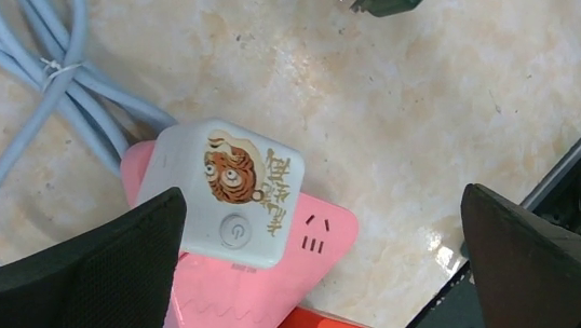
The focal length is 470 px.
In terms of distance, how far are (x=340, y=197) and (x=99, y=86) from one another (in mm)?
179

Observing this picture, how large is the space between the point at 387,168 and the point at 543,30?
0.188 m

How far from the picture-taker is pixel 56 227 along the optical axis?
29.3 cm

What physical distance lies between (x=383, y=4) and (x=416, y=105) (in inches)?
3.51

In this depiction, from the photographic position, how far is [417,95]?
0.353 m

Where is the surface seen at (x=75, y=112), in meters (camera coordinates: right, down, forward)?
(-0.119, -0.029, 0.267)

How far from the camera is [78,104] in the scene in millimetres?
269

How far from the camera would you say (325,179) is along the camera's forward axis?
0.341m

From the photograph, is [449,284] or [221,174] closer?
[221,174]

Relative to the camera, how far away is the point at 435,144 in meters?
0.365

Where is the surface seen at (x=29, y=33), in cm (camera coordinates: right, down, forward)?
(-14.7, -7.4, 27.0)

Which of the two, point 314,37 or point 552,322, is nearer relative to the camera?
point 552,322

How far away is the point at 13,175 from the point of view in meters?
0.280

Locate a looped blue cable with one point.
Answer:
(22,50)

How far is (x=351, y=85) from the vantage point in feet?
1.097

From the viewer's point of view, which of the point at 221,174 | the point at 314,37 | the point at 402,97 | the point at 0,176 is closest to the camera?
the point at 221,174

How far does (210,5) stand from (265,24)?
37mm

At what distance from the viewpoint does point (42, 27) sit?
26.1cm
